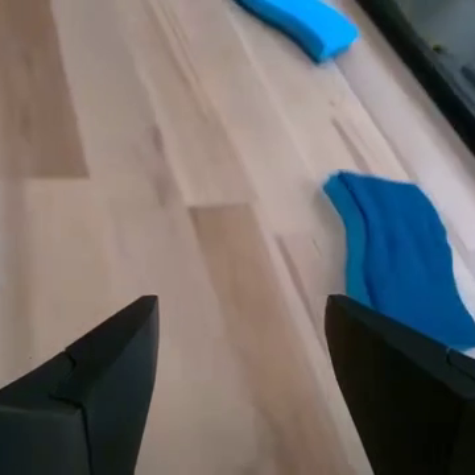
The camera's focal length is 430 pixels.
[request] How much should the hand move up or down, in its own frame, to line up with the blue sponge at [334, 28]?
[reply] Move 95 millimeters up.
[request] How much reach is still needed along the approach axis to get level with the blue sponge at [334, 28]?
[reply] 292 millimeters or so.
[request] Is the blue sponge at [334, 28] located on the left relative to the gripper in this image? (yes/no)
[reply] no
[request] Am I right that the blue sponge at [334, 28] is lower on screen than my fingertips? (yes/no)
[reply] No.
